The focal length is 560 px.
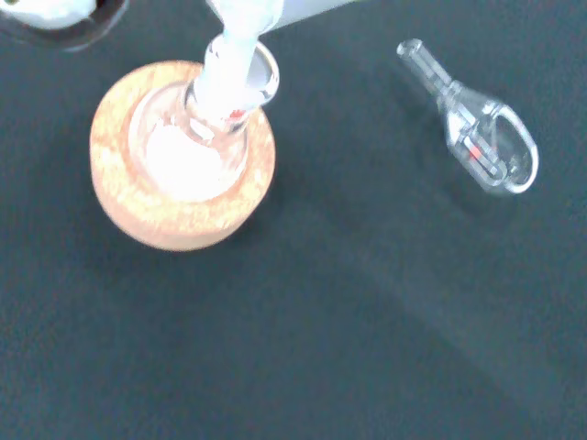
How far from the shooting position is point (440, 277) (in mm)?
302

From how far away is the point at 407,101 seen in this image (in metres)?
0.324

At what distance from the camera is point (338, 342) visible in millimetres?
273

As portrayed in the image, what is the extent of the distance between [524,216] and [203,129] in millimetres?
207

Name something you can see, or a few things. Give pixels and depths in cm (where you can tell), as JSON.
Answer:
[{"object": "round-bottom flask", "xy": [188, 150], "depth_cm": 22.8}, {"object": "small glass scoop", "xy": [476, 147]}]

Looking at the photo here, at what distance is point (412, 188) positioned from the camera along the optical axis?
31.1 cm

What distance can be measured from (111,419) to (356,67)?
0.720ft

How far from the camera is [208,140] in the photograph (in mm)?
223

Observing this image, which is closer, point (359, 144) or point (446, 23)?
point (359, 144)

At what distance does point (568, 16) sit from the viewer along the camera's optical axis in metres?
0.387

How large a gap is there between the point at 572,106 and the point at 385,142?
143 mm

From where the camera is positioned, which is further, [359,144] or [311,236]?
[359,144]

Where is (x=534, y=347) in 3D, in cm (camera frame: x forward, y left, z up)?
(31.0, -13.0, -7.0)

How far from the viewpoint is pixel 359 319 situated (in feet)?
0.920

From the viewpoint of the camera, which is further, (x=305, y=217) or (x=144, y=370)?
(x=305, y=217)

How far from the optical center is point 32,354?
23.0 centimetres

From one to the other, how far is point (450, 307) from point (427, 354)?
2.9 cm

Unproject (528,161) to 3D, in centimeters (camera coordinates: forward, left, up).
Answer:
(32.4, -13.3, 3.4)
